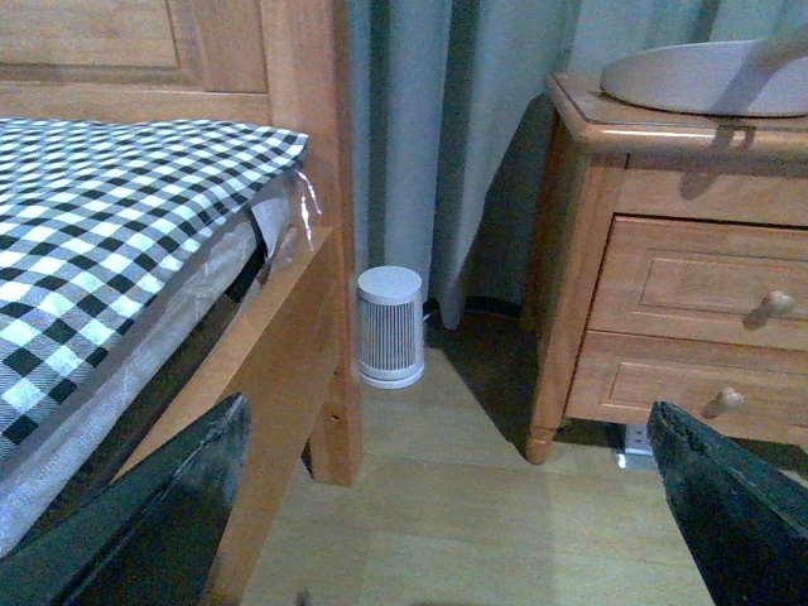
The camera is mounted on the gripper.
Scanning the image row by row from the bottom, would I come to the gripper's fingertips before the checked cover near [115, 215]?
Yes
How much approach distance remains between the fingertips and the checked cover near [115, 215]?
17.0 centimetres
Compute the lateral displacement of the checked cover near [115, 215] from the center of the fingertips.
Left 15.7 centimetres
